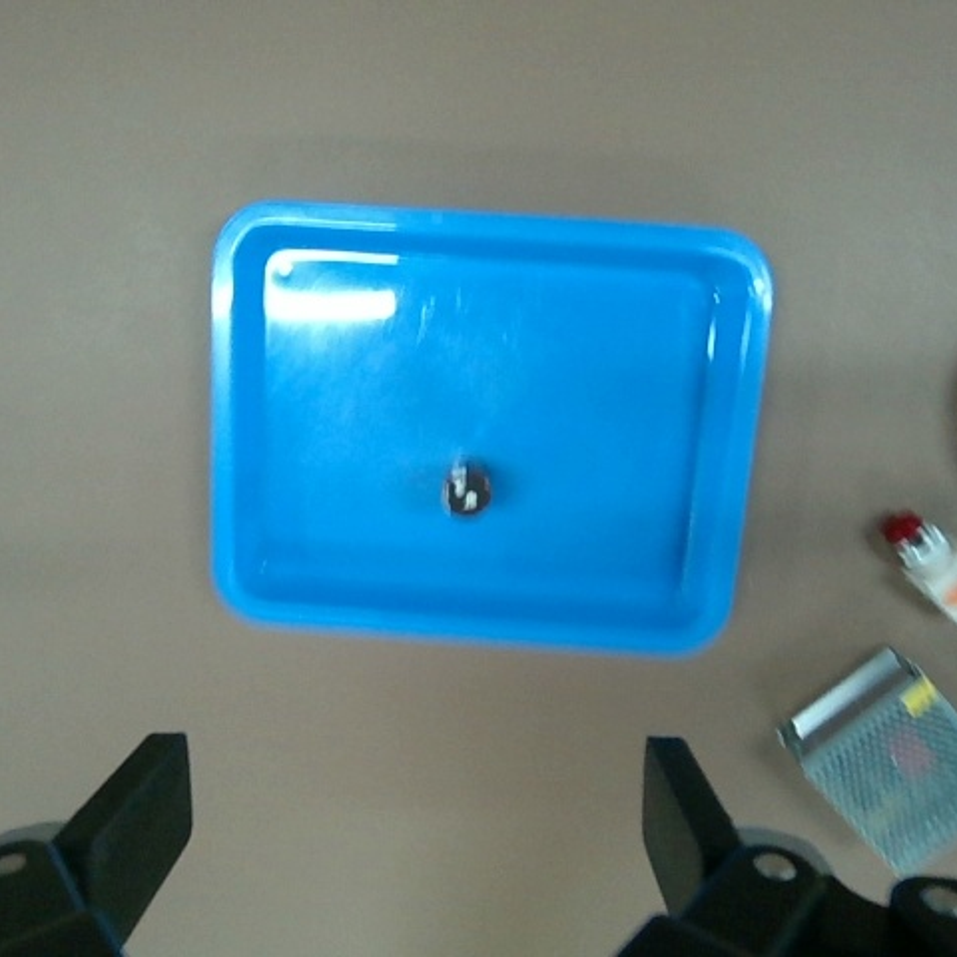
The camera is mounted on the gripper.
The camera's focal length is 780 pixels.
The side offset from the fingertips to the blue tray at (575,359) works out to 3 in right.
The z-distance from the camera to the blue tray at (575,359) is 19 in.
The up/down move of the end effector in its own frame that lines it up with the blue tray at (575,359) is 4 in up.
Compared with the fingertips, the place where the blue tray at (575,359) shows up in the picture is higher.
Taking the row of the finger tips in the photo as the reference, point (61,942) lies below it.
